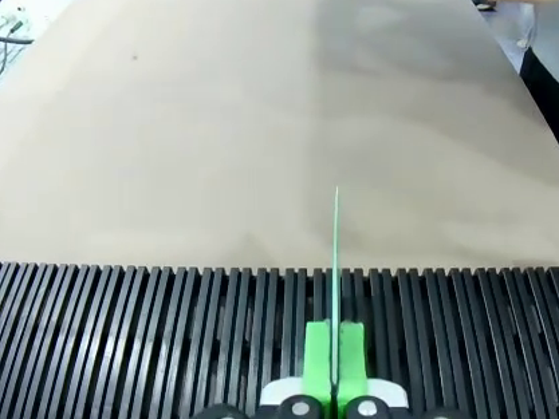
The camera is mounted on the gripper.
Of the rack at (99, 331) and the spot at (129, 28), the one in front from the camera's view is the rack at (99, 331).
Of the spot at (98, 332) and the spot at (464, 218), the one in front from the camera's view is the spot at (98, 332).
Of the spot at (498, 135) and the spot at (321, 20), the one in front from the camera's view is the spot at (498, 135).
